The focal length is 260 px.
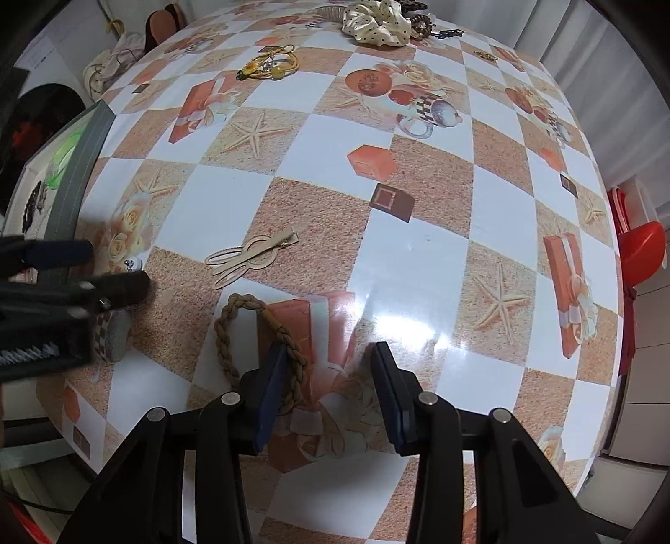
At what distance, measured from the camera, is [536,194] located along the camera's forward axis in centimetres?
15.2

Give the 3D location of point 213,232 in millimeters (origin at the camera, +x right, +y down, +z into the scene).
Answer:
(-70, -32, 143)

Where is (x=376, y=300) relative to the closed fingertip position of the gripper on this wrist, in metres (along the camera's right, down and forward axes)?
(0.024, -0.028, 0.004)

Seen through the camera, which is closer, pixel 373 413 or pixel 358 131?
pixel 373 413

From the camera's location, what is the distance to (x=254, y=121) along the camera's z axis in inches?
6.47

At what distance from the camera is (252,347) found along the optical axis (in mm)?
128

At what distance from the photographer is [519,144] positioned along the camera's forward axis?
0.542 feet

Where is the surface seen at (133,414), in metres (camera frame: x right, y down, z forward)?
(-0.127, 0.085, 0.115)

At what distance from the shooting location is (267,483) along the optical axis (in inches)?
4.29

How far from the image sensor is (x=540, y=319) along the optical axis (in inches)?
5.09

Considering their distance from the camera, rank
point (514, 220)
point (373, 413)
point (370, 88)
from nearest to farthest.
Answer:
point (373, 413), point (514, 220), point (370, 88)

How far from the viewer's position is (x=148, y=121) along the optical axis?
0.17 meters

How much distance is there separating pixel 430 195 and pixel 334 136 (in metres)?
0.08

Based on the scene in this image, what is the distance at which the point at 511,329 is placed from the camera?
0.13 meters

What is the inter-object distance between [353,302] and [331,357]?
31mm

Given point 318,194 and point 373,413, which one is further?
point 318,194

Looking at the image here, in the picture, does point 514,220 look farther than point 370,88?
No

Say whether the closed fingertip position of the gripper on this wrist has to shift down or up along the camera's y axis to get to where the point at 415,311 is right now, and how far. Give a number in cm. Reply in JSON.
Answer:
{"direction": "up", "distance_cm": 2.2}

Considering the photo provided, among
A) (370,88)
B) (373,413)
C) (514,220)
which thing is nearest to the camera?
(373,413)

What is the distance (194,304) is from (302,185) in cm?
9.6

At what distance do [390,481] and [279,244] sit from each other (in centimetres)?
14.8

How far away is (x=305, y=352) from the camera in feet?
0.42

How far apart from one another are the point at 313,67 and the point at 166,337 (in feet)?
0.86

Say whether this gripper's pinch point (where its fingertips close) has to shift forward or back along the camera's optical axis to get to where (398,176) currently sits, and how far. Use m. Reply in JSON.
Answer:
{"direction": "forward", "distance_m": 0.022}

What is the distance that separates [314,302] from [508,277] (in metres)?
0.12

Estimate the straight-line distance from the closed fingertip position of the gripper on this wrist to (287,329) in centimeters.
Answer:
2.6

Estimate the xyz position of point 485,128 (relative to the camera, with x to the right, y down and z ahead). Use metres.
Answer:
(0.140, -0.140, 0.167)
